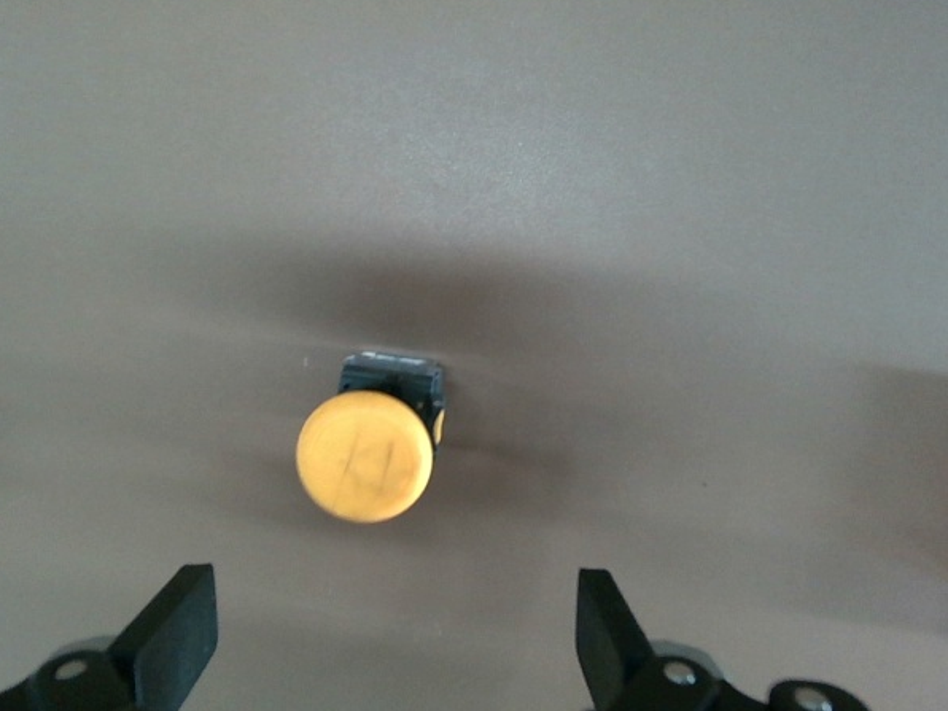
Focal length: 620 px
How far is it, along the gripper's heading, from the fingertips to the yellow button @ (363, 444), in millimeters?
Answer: 13 millimeters.
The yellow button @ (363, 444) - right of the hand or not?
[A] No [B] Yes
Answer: A
